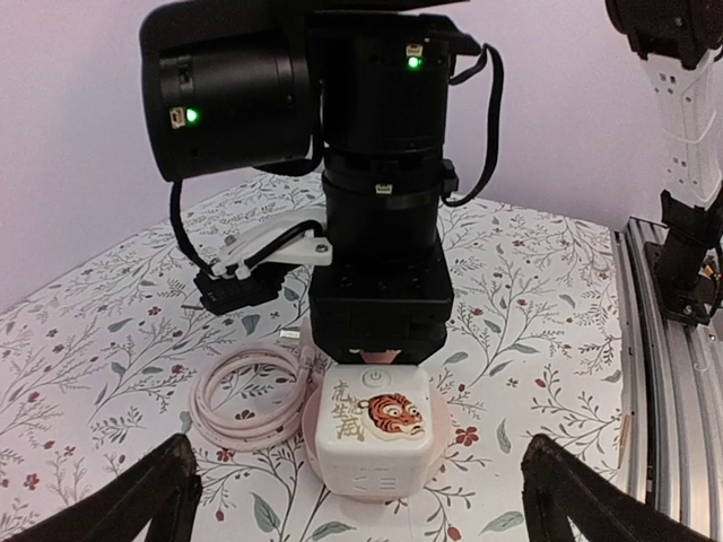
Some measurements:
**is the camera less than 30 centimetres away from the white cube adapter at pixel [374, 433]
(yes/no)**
yes

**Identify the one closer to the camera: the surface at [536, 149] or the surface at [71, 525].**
Of the surface at [536, 149] and the surface at [71, 525], the shallower in depth is the surface at [71, 525].

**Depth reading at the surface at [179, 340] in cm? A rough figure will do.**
Seen from the camera, the surface at [179, 340] lies at a depth of 35 centimetres.

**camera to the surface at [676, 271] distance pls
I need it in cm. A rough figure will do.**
In camera coordinates, the surface at [676, 271] has a depth of 38 centimetres.

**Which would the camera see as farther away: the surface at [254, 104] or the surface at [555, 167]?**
Of the surface at [254, 104] and the surface at [555, 167], the camera is farther from the surface at [555, 167].

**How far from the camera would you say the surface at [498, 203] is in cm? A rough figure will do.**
Relative to the camera, the surface at [498, 203] sits at a depth of 64 centimetres.

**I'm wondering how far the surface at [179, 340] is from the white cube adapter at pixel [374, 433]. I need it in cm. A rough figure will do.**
A straight line from the white cube adapter at pixel [374, 433] to the surface at [179, 340] would be 26 centimetres long.

